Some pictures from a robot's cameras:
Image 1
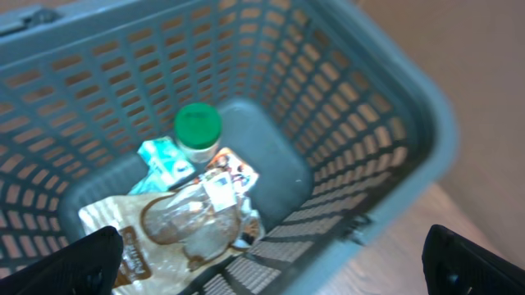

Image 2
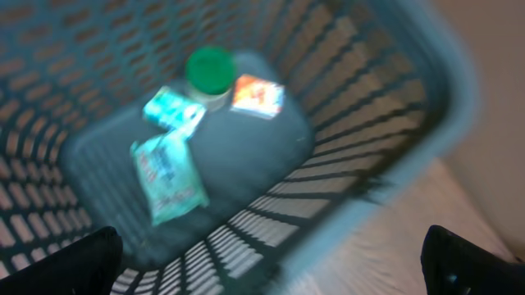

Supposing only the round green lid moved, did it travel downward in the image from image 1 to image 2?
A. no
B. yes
A
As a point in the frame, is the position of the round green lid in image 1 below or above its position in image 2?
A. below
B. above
A
